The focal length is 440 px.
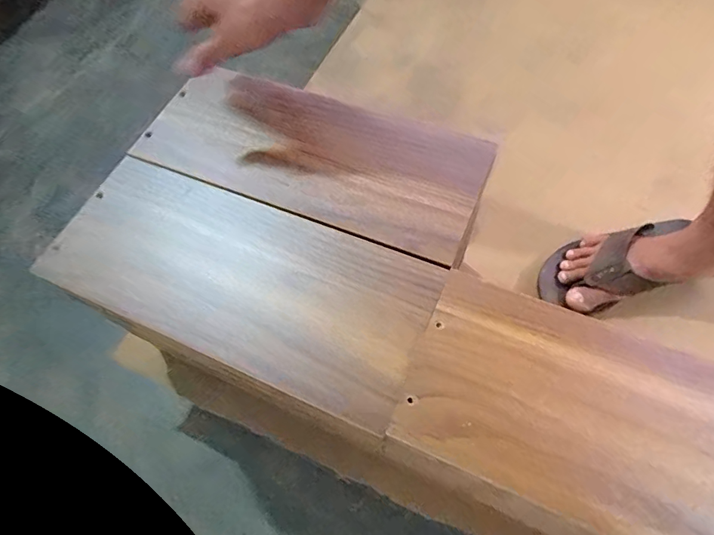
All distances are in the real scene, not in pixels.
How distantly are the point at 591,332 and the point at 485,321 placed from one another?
0.082 metres

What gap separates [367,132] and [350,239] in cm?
12.9

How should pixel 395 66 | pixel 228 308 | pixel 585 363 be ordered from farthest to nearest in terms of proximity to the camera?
pixel 395 66
pixel 228 308
pixel 585 363

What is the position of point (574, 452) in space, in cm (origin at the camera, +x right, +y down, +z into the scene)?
(14.8, 12.7, 30.3)

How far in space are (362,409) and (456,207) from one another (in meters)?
0.196

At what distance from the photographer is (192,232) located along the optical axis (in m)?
0.408

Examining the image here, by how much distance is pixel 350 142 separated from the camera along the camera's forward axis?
0.450 meters

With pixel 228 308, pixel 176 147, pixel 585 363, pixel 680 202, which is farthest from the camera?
pixel 680 202

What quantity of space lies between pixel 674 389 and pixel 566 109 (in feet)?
2.607

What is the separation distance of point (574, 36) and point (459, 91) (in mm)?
306

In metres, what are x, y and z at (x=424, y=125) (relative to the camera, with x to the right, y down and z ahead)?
(0.070, -0.147, 0.459)

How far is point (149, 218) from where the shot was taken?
16.49 inches

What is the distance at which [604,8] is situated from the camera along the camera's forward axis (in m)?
0.953

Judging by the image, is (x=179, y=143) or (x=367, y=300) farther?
(x=179, y=143)

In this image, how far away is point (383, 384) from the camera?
33.5 cm

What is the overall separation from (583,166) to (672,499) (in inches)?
32.03

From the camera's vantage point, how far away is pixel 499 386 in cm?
32.2

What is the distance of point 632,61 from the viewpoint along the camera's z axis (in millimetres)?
954

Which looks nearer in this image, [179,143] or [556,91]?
[179,143]

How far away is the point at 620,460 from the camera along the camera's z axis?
30.0 cm

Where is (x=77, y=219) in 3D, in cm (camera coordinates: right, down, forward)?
(-26.5, -4.6, 42.0)

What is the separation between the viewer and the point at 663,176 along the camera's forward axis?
93.0 centimetres
